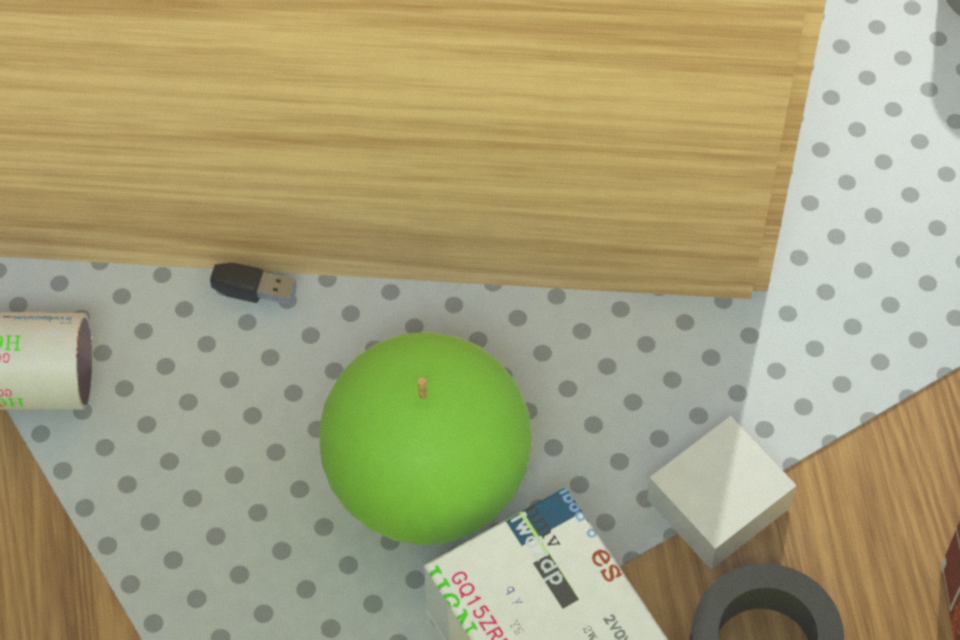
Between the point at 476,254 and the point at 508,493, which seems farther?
the point at 476,254

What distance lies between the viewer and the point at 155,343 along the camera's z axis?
87.8cm

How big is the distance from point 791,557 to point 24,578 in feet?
0.840

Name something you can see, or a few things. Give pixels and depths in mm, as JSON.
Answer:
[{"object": "plug", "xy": [251, 283], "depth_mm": 877}]

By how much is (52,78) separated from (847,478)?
297 millimetres

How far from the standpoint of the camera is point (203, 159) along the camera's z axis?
2.708ft

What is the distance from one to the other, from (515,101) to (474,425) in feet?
0.338

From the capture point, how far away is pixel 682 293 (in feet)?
2.902

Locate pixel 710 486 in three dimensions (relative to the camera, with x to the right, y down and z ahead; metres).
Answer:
(0.076, 0.055, 0.832)

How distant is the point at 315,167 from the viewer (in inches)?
32.48

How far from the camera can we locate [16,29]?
76.4 centimetres

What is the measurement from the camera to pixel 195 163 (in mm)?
828

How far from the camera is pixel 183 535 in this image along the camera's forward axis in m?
0.845

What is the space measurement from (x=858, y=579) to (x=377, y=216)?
0.202 metres

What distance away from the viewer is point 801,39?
0.747 metres

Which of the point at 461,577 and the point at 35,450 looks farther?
the point at 35,450

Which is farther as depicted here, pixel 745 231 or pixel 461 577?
pixel 745 231

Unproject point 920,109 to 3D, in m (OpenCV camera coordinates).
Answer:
(0.161, -0.077, 0.921)
